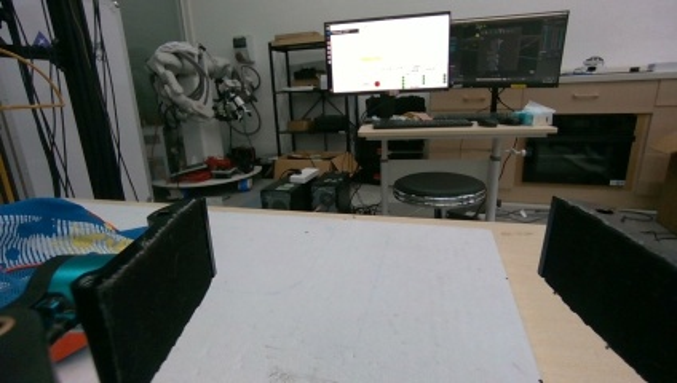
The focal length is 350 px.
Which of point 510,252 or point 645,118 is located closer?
point 510,252

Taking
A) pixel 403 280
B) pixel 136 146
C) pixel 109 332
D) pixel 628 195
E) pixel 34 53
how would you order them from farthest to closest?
1. pixel 628 195
2. pixel 136 146
3. pixel 34 53
4. pixel 403 280
5. pixel 109 332

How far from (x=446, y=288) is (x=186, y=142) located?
3087 mm

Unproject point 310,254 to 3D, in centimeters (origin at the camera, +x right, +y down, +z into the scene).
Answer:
(-3.2, 7.4, 40.1)

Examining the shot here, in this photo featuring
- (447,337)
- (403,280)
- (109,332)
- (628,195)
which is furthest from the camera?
(628,195)

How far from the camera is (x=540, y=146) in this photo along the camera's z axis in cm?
231.1

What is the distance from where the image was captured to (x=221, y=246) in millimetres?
431

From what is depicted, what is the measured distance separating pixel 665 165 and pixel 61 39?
9.978 feet

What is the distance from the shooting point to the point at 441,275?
0.346 meters

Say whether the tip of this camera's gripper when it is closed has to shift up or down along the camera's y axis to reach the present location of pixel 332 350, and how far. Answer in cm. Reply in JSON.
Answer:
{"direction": "down", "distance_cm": 11.0}

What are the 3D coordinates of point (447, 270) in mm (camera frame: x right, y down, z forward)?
(112, 82, 355)

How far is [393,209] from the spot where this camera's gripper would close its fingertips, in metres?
2.197

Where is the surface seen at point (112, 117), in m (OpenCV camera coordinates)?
(-1.053, -0.343, 1.606)

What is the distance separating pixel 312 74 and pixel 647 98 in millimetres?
2375

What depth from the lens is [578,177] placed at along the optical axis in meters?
2.288

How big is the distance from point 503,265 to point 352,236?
0.584ft

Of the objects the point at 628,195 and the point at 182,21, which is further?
the point at 182,21

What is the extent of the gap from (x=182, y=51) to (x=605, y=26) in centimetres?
316.9

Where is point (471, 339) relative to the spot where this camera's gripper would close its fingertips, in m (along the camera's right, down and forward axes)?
(0.091, 0.104, 0.145)

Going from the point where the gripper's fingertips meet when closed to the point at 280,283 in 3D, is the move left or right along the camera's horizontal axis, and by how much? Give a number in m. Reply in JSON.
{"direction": "left", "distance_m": 0.066}

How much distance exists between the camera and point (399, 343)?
0.255 meters

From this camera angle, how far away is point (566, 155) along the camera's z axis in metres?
2.279

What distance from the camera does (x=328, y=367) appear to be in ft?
0.774

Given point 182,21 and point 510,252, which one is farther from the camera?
point 182,21

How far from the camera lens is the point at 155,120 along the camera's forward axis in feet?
9.421

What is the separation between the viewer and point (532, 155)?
234.3cm

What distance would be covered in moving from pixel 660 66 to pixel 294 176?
2.258 m
